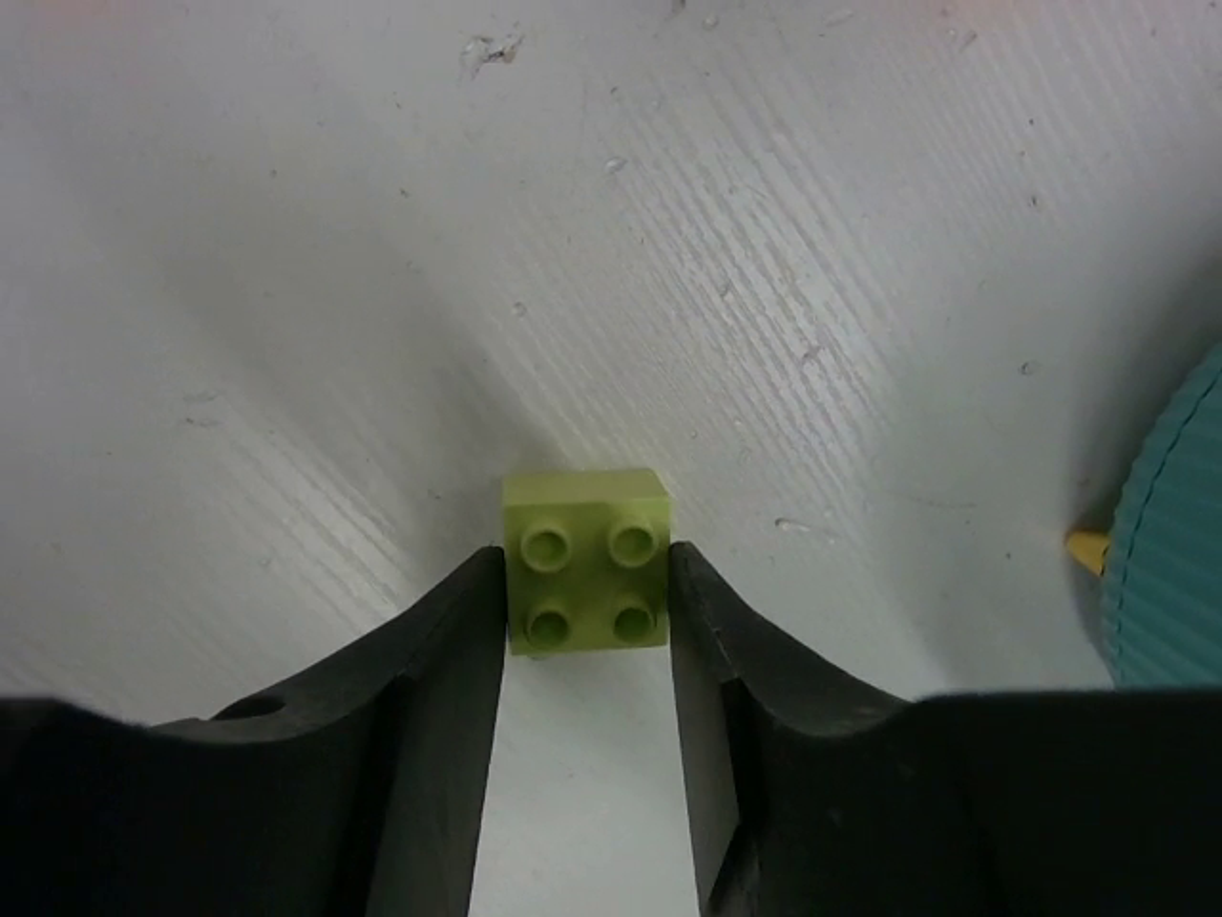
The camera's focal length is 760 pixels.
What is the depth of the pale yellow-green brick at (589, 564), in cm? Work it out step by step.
Real size ≈ 3.5 cm
Opposite edges: (585, 472), (594, 650)
Size in pixels = √((594 − 585)² + (650 − 472)²) = 178 px
Distance from the camera = focal length × real size / size in pixels = 760 × 3.5 / 178 = 14.9 cm
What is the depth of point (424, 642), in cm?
9.5
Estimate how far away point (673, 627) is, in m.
0.130
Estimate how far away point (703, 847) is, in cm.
9.3
